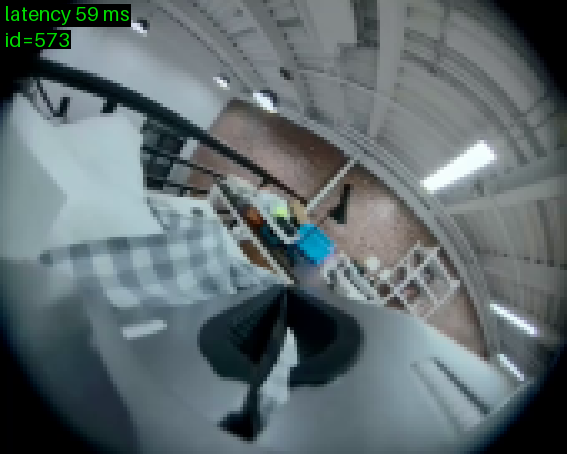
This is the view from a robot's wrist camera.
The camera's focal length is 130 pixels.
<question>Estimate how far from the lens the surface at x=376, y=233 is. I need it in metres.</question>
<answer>It's roughly 2.29 metres from the lens.</answer>
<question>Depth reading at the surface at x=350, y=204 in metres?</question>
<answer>Roughly 2.51 metres from the viewpoint.</answer>
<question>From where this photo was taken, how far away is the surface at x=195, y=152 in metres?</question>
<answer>I'd estimate 4.81 metres.</answer>
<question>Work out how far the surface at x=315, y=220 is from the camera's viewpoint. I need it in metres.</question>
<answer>2.76 metres or so.</answer>
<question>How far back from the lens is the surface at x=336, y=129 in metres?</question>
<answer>About 2.34 metres.</answer>
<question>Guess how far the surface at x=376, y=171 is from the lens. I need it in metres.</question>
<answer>It's about 2.29 metres away.</answer>
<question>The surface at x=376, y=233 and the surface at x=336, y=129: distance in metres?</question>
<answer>Looks like 2.25 metres.</answer>
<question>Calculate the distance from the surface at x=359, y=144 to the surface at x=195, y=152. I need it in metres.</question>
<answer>About 6.17 metres.</answer>
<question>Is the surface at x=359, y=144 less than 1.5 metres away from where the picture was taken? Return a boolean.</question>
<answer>False</answer>
